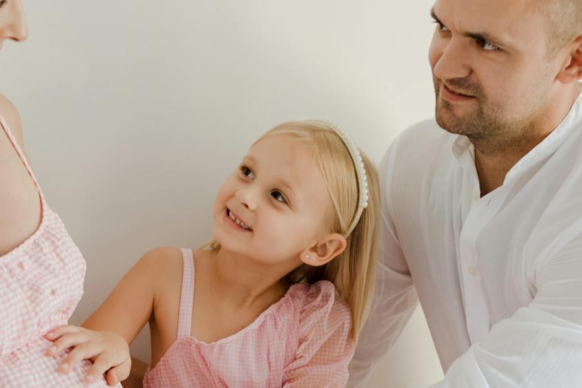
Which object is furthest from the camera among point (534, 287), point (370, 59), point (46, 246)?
point (370, 59)

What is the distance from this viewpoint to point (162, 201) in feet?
6.55

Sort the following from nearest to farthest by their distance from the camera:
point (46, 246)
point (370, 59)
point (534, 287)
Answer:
point (46, 246) < point (534, 287) < point (370, 59)

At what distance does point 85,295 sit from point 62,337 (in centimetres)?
45

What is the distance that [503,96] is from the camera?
175 centimetres

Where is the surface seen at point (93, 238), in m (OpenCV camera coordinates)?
(-0.38, 0.09, 1.95)

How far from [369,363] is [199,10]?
0.77 metres

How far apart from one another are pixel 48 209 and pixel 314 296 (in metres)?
0.53

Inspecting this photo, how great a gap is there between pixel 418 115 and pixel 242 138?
0.40 m

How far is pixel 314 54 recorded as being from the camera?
2078mm

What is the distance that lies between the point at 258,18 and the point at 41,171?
1.67 feet

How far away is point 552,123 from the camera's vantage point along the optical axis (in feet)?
5.97

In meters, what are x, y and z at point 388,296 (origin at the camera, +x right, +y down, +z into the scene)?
(0.19, 0.20, 2.06)

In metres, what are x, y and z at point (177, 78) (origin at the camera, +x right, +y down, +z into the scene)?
(-0.22, -0.22, 1.97)

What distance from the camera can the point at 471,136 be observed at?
1.80m

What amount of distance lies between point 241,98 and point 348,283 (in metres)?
0.43

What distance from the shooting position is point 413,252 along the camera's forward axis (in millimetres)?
1990

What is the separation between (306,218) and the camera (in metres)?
1.75

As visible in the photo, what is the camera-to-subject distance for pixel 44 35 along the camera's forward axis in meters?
1.85

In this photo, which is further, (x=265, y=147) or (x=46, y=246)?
(x=265, y=147)

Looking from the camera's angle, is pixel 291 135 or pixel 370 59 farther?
pixel 370 59

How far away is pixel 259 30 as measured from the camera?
2.02 metres

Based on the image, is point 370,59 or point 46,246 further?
point 370,59
